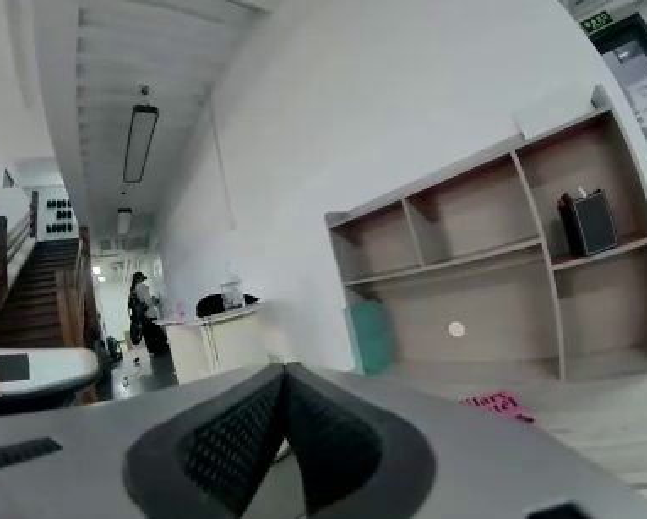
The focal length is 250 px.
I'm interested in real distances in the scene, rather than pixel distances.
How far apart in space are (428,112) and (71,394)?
3.220ft

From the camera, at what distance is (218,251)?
1.990 meters

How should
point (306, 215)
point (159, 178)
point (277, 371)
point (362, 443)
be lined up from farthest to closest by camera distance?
point (159, 178)
point (306, 215)
point (277, 371)
point (362, 443)

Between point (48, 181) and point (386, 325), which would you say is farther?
point (48, 181)

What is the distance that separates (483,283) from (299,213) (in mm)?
838

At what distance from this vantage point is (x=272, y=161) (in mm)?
1327

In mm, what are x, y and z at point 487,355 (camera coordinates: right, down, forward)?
(505, 295, 718)

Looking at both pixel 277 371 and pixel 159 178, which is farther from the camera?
pixel 159 178

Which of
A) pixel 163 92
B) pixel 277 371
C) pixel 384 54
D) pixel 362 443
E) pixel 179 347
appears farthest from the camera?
pixel 163 92

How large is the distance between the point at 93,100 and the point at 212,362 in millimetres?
2279

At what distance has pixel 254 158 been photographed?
1.455 meters

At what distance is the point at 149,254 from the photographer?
4341mm

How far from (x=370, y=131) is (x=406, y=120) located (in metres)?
0.146

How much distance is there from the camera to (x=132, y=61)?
1240 millimetres

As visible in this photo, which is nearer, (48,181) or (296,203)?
(296,203)

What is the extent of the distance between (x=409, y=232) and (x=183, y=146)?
2698 millimetres

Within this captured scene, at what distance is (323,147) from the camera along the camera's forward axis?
3.492ft

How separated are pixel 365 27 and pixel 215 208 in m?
1.648

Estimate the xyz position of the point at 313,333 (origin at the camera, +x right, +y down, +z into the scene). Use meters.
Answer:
(-0.046, 0.377, 1.281)

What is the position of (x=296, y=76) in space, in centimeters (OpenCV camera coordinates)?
(-11.2, -91.5, 110.3)

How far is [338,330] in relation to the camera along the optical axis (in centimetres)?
115.8

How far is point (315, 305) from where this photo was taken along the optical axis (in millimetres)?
1246

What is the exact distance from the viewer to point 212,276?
7.110 ft
